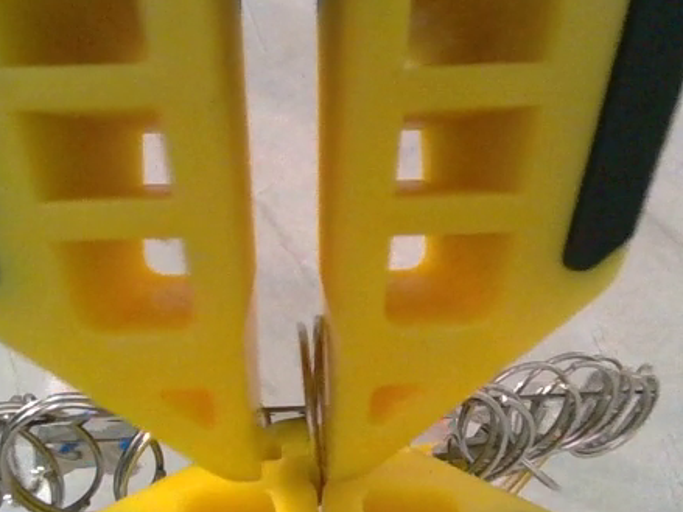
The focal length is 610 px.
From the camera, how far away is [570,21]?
0.144 feet

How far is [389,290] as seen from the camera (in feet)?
0.196

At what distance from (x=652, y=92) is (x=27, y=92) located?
0.152ft

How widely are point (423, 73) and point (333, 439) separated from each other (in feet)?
0.127

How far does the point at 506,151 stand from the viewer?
51mm

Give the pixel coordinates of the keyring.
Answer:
[315, 375]

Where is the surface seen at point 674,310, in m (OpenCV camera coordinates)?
(0.167, 0.027, 0.315)

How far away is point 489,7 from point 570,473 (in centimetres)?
27.7

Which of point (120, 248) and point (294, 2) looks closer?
point (120, 248)

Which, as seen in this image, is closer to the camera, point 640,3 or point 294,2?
point 640,3

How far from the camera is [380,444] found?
2.55 inches

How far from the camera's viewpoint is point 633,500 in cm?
28.0

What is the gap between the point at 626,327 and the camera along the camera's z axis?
1.016 feet

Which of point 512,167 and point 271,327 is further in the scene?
point 271,327

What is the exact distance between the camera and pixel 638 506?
0.280m

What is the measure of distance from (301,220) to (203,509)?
254mm

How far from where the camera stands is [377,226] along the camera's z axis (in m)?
0.051

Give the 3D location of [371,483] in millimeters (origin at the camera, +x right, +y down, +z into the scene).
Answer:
(3, 27, 73)
